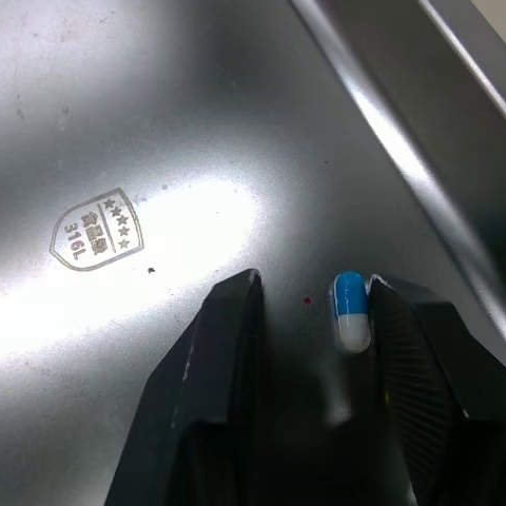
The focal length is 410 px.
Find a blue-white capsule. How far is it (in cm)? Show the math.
Location: (350, 295)
Endpoints: (348, 271), (355, 352)
Apparent size = sqrt((355 - 348)^2 + (352 - 271)^2) = 81 px
Physical size ≈ 2.0 cm
Distance = focal length * physical size / apparent size = 410 * 2.0 / 81 = 10.1 cm
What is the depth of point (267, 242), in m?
0.11
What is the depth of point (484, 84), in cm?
9.9
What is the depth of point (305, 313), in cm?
10.6
